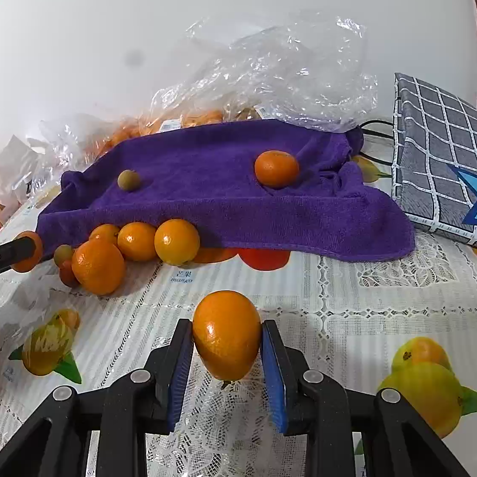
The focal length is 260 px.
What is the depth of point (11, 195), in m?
0.529
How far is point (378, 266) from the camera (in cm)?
15.8
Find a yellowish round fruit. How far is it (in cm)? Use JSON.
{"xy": [129, 180], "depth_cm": 28.7}
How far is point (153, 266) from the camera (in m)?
0.203
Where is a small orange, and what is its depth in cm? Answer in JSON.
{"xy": [227, 337], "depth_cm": 10.4}
